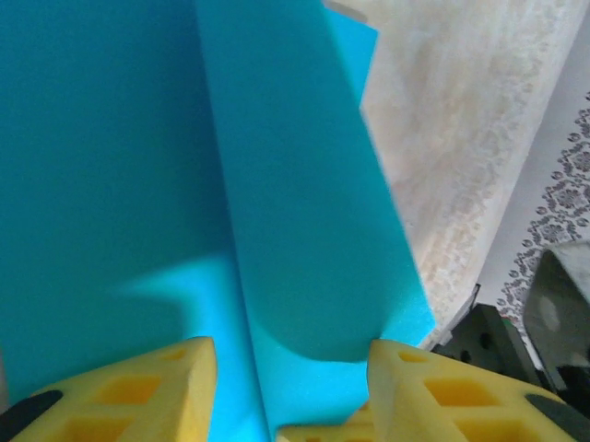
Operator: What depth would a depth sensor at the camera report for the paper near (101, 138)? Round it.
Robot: ~6 cm
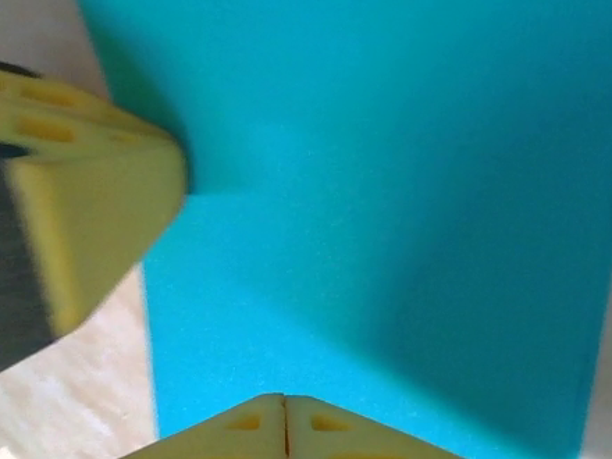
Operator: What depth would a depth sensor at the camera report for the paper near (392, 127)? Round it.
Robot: ~9 cm
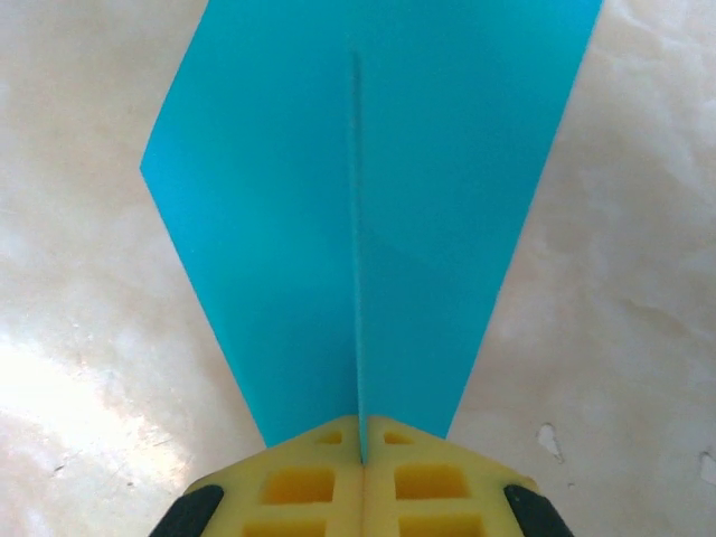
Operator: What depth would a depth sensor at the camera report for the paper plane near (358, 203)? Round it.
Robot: ~11 cm
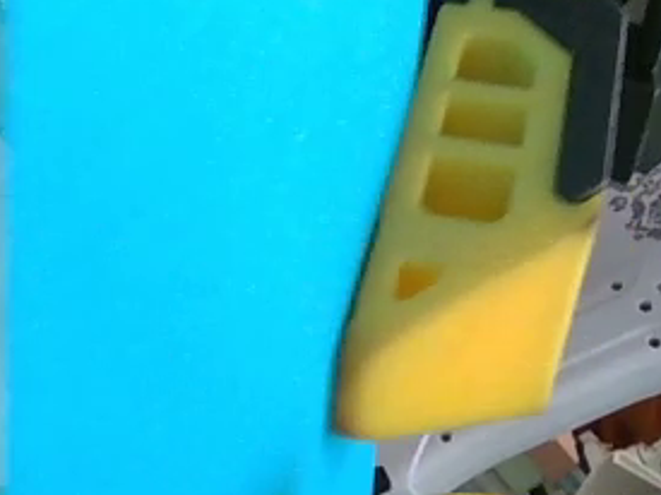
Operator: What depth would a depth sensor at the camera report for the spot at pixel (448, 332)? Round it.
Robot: ~11 cm
